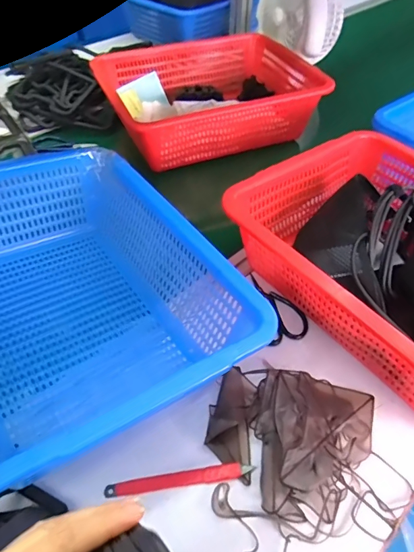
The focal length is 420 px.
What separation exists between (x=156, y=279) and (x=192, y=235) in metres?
0.092

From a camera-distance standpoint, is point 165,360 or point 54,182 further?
point 54,182

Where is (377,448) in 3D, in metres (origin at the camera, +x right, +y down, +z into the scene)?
(0.175, 0.177, 0.435)

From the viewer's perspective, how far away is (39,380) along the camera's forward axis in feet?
1.498

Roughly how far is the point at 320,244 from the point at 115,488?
37.3 cm

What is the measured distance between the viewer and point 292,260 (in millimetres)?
451

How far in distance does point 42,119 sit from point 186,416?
689mm

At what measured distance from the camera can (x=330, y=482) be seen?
0.406 m

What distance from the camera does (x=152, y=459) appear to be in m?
0.426

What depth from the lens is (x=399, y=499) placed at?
40.3cm

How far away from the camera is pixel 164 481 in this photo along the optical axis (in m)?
0.411

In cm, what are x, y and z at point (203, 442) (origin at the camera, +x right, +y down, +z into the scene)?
(-0.4, 17.0, 43.4)

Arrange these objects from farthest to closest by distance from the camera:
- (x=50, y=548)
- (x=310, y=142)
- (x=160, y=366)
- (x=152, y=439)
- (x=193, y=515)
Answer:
(x=310, y=142)
(x=160, y=366)
(x=152, y=439)
(x=193, y=515)
(x=50, y=548)

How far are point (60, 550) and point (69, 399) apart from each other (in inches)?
10.28

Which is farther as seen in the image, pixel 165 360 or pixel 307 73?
pixel 307 73

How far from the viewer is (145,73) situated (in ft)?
2.918

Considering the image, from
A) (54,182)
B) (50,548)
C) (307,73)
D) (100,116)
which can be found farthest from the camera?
(100,116)

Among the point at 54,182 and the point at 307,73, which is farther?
the point at 307,73

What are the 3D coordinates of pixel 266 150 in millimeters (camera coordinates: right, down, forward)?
(120, -252, 854)

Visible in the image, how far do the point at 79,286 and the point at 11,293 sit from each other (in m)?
0.085

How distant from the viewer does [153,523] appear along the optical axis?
380 mm

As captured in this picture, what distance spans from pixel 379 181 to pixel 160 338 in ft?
1.322

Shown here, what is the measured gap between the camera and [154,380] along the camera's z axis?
1.538 feet
